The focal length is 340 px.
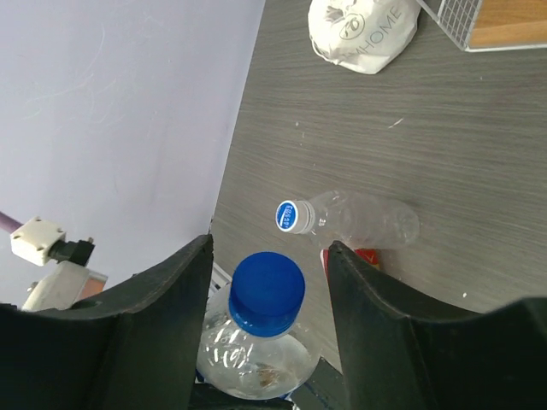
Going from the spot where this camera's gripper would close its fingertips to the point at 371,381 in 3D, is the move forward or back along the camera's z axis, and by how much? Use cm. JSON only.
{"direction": "back", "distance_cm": 7.0}

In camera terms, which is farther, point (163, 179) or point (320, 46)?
point (163, 179)

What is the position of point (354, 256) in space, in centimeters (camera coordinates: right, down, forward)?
(2.8, 1.8, 11.8)

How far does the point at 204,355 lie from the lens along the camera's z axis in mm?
182

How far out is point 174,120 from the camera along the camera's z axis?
777 mm

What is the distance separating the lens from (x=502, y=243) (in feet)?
1.165

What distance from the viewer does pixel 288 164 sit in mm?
634

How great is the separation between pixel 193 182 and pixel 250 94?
0.863 feet

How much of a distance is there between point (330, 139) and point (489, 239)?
0.924ft

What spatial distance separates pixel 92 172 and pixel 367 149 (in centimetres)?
56.6

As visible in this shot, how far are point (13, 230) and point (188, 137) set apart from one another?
26.02 inches

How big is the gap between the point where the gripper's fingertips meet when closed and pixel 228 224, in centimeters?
63.2

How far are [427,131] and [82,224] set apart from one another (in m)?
0.699

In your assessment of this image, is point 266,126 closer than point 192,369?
No

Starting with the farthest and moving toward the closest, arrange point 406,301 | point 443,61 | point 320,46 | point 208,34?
point 208,34 → point 320,46 → point 443,61 → point 406,301

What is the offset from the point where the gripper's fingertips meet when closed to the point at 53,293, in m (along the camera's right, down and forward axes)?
(-0.098, 0.023, 0.002)

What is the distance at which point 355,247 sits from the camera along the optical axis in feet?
1.214

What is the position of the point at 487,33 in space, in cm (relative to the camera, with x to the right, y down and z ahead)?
(24.2, -19.5, 37.7)

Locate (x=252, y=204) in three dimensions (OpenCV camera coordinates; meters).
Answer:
(-0.047, 0.000, 0.709)

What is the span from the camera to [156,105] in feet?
2.442

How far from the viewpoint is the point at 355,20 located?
1.365 feet

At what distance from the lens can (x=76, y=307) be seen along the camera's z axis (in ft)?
0.234

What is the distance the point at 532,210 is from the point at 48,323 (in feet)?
1.361

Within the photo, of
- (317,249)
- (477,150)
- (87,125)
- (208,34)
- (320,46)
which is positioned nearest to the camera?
(477,150)

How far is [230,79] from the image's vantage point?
82.7cm

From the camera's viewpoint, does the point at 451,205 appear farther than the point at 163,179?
No

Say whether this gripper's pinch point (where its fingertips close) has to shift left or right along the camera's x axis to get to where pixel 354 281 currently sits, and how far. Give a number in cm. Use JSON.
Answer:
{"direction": "right", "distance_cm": 2.6}
